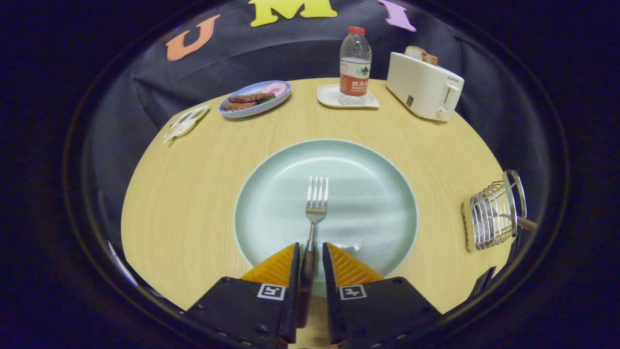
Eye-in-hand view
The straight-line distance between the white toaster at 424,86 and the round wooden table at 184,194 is 20.7 in.
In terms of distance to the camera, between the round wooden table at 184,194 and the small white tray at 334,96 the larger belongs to the small white tray.
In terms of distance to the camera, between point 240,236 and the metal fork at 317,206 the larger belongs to the metal fork at 317,206.
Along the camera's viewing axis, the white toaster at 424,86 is 7.9 in out.
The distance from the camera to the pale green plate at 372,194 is 7.0 in.
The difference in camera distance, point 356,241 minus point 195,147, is -5.1 in.
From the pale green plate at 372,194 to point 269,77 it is 25.0 in.
